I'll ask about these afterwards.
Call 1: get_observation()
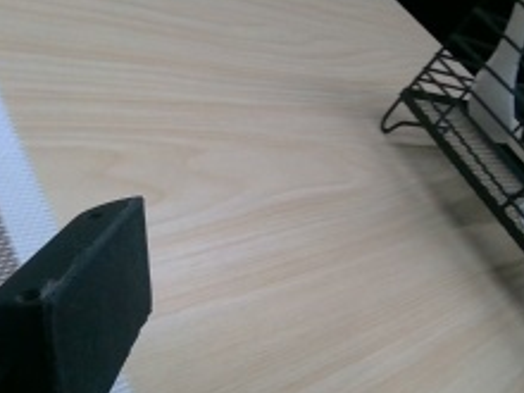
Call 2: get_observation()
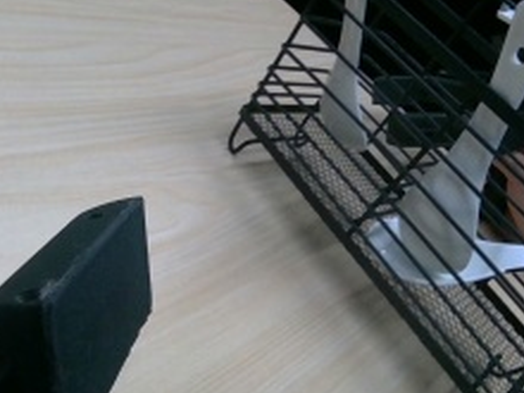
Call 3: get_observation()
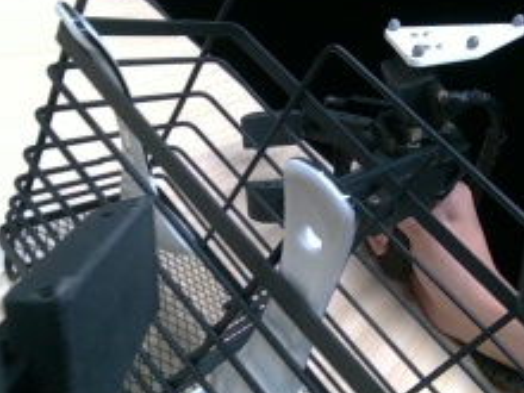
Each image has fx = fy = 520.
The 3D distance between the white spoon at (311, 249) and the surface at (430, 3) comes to 1157 millimetres.
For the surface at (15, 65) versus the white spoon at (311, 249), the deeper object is the surface at (15, 65).
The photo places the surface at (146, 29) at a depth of 179 millimetres.
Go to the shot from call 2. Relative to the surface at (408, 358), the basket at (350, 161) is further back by 53 millimetres.
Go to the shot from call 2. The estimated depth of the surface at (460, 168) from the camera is 214 millimetres.
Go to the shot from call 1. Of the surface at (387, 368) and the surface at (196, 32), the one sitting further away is the surface at (196, 32).
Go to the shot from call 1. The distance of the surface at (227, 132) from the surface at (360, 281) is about 94 millimetres.
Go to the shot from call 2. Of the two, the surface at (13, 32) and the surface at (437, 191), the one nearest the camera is the surface at (437, 191).
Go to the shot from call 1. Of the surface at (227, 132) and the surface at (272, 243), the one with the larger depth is the surface at (227, 132).
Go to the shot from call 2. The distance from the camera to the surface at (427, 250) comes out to 238 millimetres.
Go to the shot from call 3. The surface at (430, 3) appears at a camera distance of 1116 millimetres.
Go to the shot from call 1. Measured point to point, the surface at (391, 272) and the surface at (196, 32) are 178 millimetres apart.
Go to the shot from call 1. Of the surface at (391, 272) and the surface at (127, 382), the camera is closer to the surface at (127, 382).
